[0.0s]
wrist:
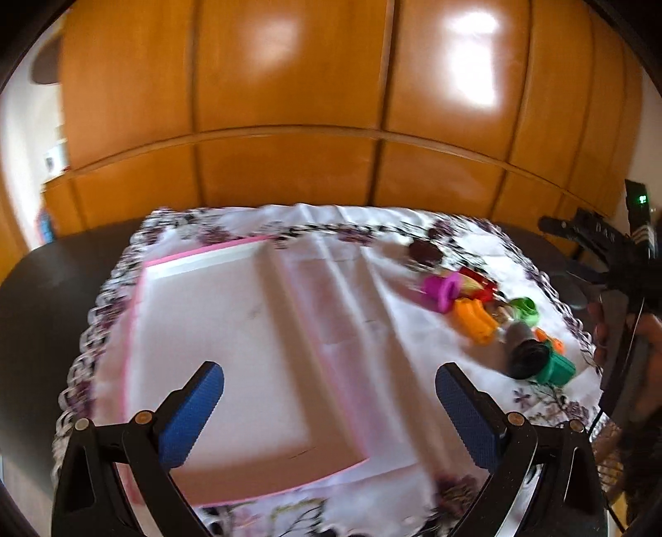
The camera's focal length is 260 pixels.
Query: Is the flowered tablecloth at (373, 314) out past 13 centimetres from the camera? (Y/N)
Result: Y
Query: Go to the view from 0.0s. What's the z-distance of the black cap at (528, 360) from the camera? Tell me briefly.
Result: Looks like 22.2 centimetres.
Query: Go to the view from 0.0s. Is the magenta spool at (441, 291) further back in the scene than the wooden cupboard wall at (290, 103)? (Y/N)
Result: N
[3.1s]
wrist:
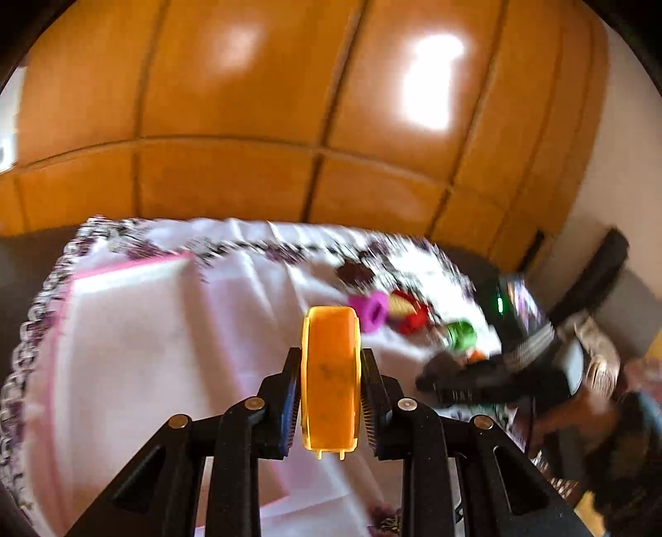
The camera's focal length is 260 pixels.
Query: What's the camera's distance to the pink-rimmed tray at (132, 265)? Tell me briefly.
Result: About 25.4 centimetres.
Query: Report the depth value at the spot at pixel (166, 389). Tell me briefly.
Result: Approximately 18.3 centimetres.
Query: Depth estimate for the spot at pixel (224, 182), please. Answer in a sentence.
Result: The depth is 44.8 centimetres.
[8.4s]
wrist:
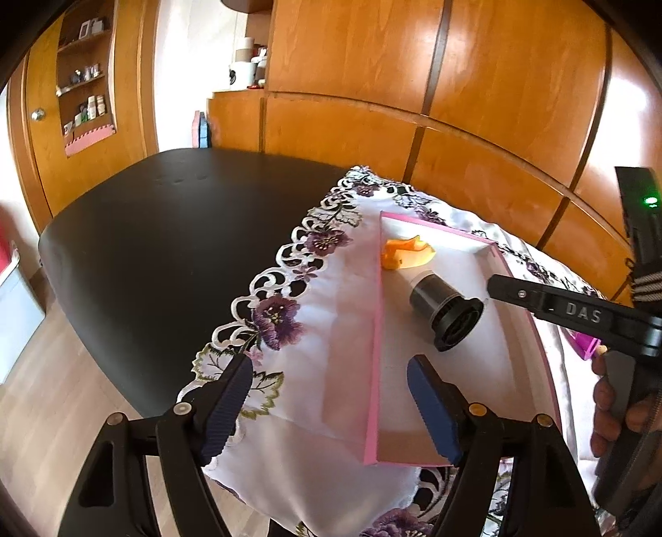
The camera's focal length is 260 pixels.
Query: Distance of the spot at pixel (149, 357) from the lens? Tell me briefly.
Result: Estimated at 17.8 centimetres.
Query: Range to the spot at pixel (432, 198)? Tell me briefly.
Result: Roughly 47.3 centimetres from the viewpoint.
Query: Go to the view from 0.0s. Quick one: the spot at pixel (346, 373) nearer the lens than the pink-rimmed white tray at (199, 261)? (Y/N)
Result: Y
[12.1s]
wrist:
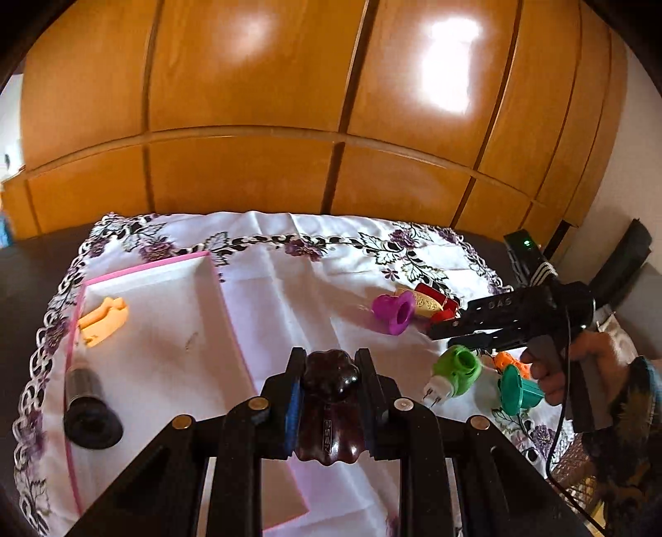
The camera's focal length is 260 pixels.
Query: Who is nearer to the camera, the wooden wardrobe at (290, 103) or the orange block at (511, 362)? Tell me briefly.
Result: Looks like the orange block.
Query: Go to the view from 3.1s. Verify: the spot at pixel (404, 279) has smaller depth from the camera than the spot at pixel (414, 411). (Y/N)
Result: N
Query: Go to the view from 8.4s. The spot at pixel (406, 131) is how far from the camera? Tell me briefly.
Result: Close to 44.9 centimetres.
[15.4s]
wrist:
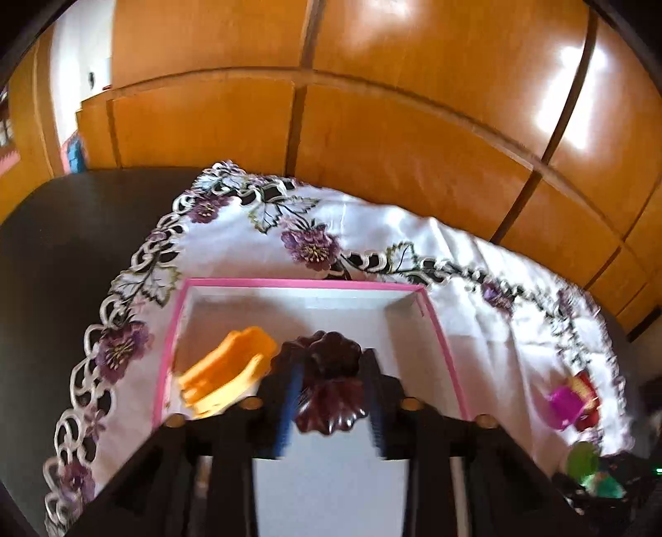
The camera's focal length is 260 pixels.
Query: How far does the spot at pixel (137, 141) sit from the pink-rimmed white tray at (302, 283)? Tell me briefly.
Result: Roughly 44.9 centimetres in a straight line.
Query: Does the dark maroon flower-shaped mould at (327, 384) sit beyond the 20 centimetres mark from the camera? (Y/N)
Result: N
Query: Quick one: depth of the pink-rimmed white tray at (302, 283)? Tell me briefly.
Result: Roughly 18.6 centimetres from the viewpoint.
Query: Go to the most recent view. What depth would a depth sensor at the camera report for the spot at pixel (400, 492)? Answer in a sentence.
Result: The camera is 12.2 centimetres from the spot at pixel (400, 492).
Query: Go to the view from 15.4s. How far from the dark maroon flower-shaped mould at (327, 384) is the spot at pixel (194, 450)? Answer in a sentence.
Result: It comes to 6.8 centimetres.
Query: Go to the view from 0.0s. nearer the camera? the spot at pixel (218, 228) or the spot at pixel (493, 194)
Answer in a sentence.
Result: The spot at pixel (218, 228) is nearer.
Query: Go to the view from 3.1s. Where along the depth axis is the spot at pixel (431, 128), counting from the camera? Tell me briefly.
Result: 49.5 centimetres.
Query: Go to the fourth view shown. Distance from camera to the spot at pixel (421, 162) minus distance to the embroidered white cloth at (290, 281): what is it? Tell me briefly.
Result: Close to 17.6 centimetres.
